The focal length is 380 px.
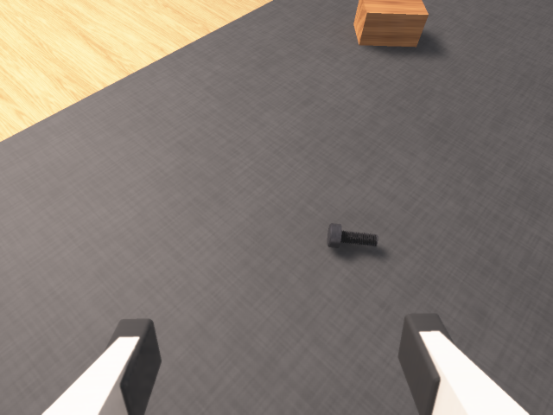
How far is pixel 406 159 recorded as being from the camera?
287 millimetres

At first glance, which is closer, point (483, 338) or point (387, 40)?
point (483, 338)

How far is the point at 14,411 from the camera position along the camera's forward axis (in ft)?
0.595

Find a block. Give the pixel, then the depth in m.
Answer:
(390, 22), 0.352 m

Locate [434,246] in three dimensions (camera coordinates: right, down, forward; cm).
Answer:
(10.2, 2.5, 24.4)

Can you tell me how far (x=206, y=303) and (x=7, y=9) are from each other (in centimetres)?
200.4

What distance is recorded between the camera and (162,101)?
0.310m

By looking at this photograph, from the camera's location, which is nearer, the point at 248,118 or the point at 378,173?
the point at 378,173

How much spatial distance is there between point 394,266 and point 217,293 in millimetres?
110

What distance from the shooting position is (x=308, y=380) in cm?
19.5

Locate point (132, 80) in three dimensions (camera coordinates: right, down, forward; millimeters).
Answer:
(-123, -108, 323)

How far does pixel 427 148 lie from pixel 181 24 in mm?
1597

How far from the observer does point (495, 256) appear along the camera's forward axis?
9.55 inches

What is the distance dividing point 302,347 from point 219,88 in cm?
22.2

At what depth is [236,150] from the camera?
0.283m

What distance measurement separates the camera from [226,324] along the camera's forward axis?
0.688ft

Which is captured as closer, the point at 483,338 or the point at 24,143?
the point at 483,338

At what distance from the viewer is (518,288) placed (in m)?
0.231

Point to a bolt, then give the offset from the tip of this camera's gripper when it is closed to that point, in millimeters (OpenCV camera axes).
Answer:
(348,237), offset (44, -22, 115)
